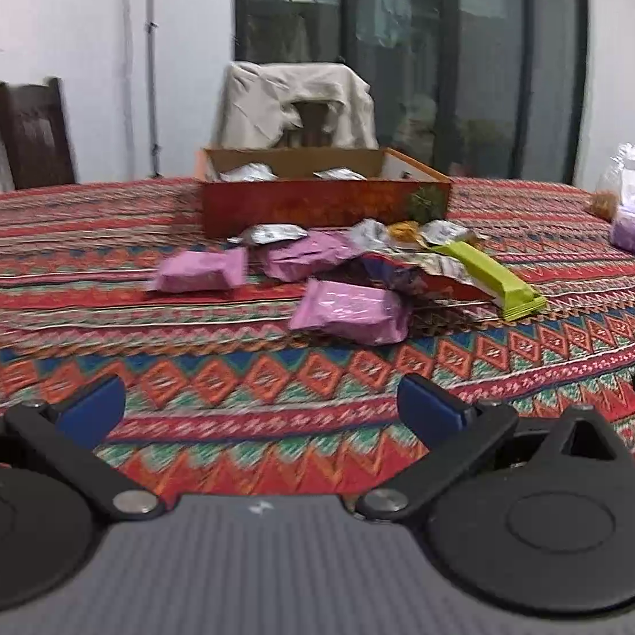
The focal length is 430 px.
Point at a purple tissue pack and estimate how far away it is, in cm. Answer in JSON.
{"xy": [366, 315], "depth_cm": 31.7}
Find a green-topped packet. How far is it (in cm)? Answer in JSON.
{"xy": [512, 294], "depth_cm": 35.0}
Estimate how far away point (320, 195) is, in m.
0.502
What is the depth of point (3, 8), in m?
0.722
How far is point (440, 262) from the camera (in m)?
0.328
